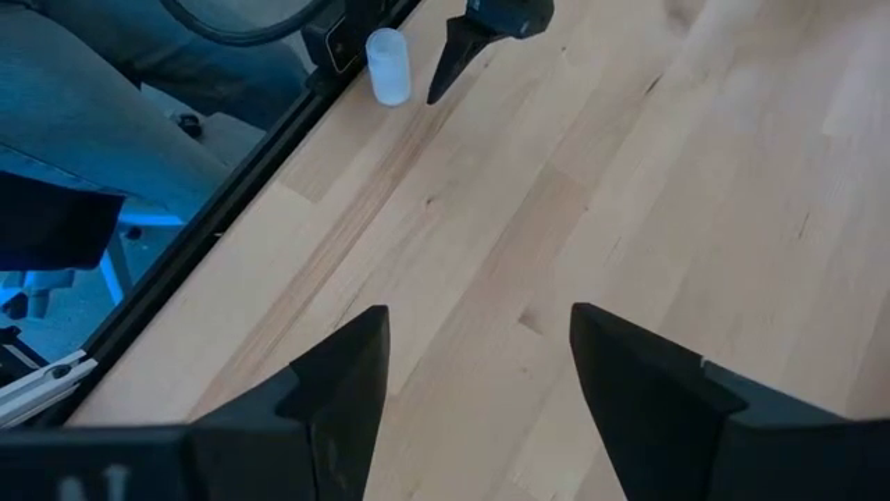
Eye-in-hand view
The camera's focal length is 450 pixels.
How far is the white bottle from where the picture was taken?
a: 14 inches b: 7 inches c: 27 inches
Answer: a
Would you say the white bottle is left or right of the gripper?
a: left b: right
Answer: a
